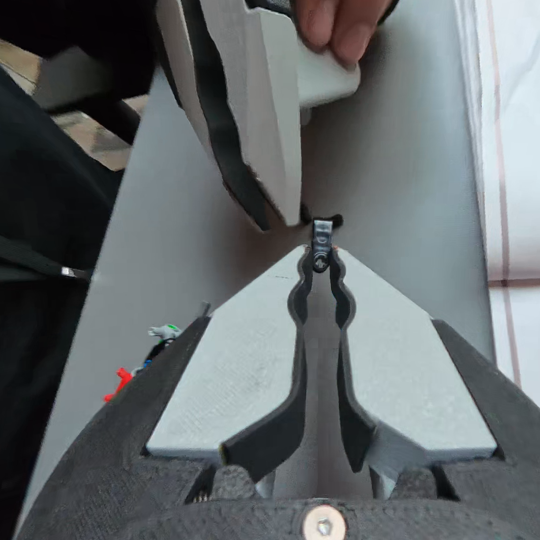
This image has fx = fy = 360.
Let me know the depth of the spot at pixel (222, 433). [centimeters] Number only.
6.7
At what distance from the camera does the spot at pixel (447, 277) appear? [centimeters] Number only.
14.5
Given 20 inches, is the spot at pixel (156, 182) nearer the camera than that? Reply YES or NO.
YES
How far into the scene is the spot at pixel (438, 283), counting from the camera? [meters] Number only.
0.146
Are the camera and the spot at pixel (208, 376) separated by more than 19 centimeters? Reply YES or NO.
NO
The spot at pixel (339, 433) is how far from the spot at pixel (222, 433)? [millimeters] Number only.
106
